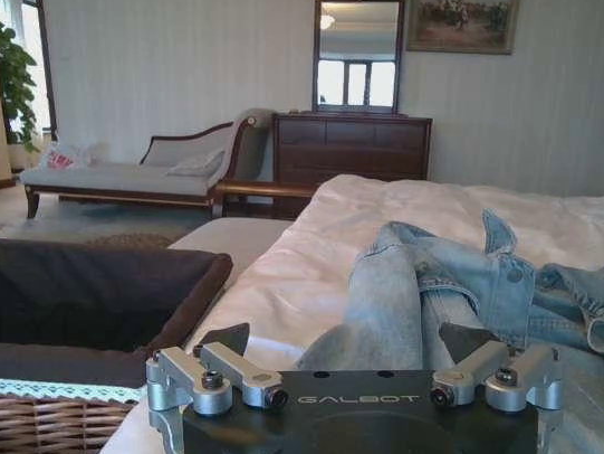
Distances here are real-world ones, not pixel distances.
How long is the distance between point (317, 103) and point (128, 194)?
163.7 cm

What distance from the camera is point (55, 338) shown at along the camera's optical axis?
67.9 cm

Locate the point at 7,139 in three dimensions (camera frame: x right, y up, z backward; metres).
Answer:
(-3.210, 0.956, -4.924)

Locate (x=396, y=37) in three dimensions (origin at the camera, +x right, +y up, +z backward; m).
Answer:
(0.750, 1.490, -3.437)

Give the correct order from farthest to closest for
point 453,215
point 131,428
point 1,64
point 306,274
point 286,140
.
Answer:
point 1,64, point 286,140, point 453,215, point 306,274, point 131,428

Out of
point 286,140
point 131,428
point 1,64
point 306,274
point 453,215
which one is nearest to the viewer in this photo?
point 131,428

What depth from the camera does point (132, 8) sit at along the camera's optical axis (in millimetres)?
3751

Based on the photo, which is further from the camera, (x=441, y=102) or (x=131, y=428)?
(x=441, y=102)

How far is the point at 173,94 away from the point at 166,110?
14.9cm

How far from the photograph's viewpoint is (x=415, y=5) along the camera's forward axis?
132.87 inches

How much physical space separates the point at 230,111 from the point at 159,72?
702 millimetres

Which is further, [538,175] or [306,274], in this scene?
[538,175]

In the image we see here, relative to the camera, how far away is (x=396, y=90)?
352.1 cm

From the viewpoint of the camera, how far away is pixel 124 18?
12.407 ft

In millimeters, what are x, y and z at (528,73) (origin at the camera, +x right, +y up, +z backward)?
(1780, 1206, -3370)

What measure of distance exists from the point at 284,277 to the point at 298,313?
0.383 ft

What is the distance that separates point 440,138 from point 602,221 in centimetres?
249.7

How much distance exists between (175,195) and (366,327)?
3.01 m

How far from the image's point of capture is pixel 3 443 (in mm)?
445

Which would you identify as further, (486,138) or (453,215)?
(486,138)

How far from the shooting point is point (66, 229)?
324.4 cm

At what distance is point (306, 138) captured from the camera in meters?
3.28

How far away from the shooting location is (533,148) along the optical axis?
3.49 meters
